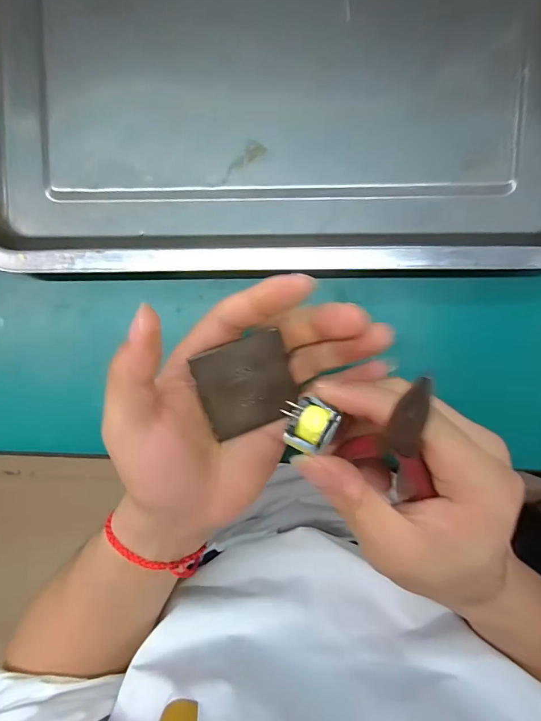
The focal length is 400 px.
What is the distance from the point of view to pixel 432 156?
265 mm

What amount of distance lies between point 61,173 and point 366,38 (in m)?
0.205

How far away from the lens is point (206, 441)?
207mm

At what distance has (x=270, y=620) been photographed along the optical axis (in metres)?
0.294

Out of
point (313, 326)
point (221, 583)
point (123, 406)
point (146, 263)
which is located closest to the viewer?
point (123, 406)

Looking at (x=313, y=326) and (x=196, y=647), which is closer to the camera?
(x=313, y=326)

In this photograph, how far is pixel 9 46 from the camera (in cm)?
25.3

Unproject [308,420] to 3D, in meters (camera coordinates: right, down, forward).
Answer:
(0.016, 0.027, 0.176)

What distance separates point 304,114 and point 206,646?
0.357 meters

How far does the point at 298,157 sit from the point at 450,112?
9.6 cm

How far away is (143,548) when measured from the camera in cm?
22.3

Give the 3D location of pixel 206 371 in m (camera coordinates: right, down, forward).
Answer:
(-0.033, 0.006, 0.204)

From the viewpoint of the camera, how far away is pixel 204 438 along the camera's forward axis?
20.5 centimetres

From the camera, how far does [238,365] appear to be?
20.8cm

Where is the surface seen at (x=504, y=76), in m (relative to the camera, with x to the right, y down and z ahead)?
(0.139, -0.168, 0.261)

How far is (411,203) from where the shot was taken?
26.7cm

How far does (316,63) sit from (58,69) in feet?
0.527

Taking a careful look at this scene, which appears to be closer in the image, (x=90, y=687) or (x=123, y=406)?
(x=123, y=406)

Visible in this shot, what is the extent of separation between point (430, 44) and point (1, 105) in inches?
10.44

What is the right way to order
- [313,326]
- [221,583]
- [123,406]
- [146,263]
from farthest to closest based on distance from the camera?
[221,583] > [146,263] > [313,326] > [123,406]

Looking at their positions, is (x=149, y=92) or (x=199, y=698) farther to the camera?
(x=149, y=92)

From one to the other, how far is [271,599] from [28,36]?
16.48 inches

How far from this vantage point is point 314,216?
0.263 metres
